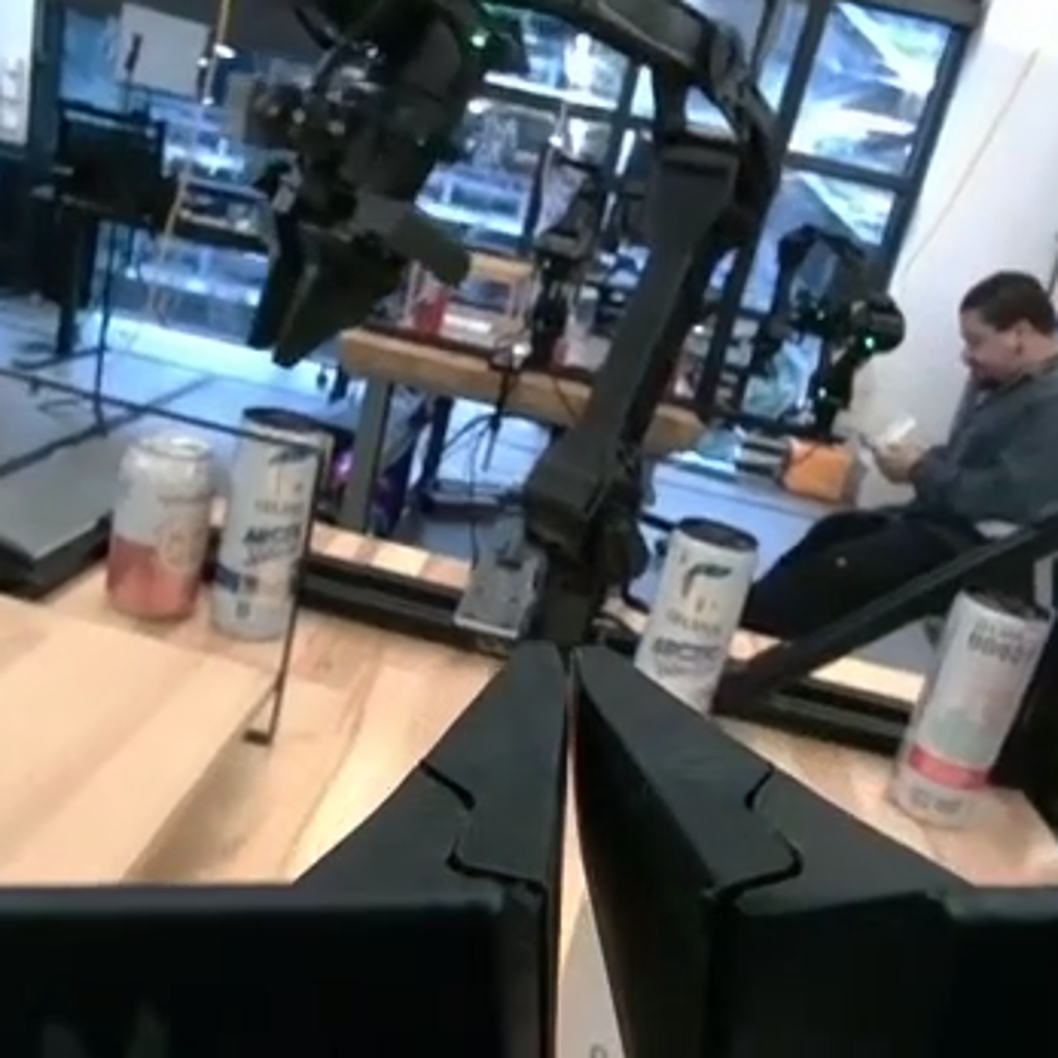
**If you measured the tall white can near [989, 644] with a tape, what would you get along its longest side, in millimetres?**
About 161 millimetres.

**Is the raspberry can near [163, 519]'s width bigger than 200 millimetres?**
No.

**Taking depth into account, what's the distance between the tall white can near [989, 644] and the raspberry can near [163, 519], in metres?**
About 0.546 metres.

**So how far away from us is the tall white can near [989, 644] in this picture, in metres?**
About 0.624 metres.

